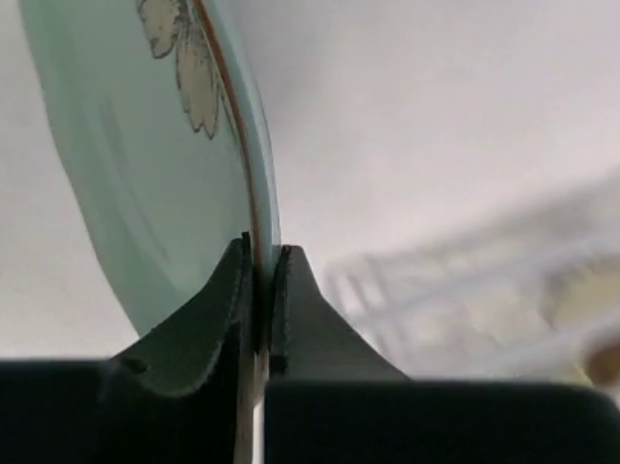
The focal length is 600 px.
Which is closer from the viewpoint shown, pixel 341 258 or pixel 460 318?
pixel 341 258

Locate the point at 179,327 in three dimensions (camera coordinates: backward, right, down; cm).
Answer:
(-9.2, -2.0, 1.4)

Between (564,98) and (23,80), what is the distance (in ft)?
0.978

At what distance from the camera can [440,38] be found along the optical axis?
1.001 ft

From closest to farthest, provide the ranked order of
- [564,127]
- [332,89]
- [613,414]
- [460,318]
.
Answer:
[613,414]
[332,89]
[564,127]
[460,318]

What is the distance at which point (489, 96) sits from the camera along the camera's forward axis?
0.340m

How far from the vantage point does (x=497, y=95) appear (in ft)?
1.116

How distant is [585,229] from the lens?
450 millimetres

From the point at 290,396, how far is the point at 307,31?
0.275 m

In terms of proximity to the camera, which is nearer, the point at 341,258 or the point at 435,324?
the point at 341,258

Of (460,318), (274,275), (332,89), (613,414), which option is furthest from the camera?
(460,318)

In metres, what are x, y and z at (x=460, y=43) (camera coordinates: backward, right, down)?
(-0.310, 0.079, -0.100)

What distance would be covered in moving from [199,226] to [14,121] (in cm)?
17.3

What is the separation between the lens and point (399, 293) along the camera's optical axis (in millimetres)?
461

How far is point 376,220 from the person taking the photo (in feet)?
1.302

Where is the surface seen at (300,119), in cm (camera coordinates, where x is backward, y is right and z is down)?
(-32.5, -0.6, -6.2)

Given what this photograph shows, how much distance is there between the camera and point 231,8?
0.887 ft

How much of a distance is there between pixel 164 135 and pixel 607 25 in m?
0.267

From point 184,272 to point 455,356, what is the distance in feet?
1.340

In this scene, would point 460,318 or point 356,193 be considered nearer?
point 356,193

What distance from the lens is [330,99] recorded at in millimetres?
320

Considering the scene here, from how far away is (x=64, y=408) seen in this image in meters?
0.033

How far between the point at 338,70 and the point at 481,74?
0.083 m
